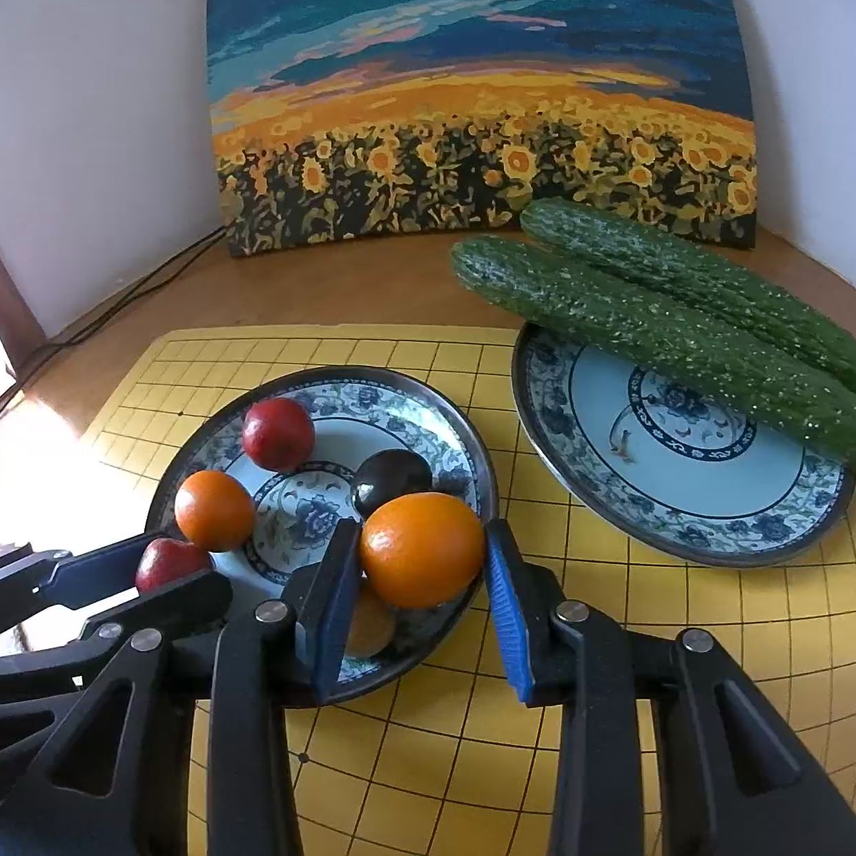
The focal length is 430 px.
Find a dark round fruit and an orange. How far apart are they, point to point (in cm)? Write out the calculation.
Dark round fruit: pixel (391, 474), depth: about 14.1 cm
Orange: pixel (422, 545), depth: about 10.5 cm
Gap in the image plane: about 1.7 cm
Depth gap = 14.1 - 10.5 = 3.6 cm
Distance = sqrt(gap in the image plane^2 + depth gap^2) = sqrt(1.7^2 + 3.6^2) = 4.0 cm
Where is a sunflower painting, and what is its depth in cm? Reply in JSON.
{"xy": [380, 94], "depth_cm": 26.8}
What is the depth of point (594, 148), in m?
0.26
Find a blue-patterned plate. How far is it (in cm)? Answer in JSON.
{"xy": [687, 474], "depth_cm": 14.5}
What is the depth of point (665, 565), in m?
0.13
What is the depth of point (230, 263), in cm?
36.5
